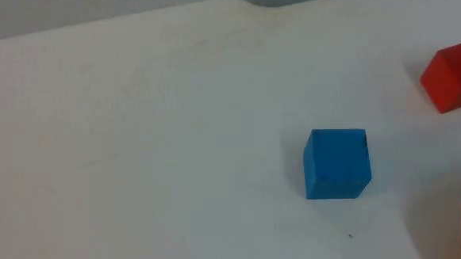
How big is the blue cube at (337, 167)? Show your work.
Real size ≈ 6.5 cm
Opposite edges: (337, 129), (337, 199)
Apparent size = 199 - 129 = 70 px
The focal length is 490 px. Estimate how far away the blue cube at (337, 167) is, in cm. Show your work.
Depth = focal length * real size / apparent size = 490 * 6.5 / 70 = 45.5 cm
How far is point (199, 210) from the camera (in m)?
0.445
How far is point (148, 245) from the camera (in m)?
0.429
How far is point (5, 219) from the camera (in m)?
0.429
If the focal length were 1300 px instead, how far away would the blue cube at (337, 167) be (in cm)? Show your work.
Depth = focal length * real size / apparent size = 1300 * 6.5 / 70 = 120.7 cm
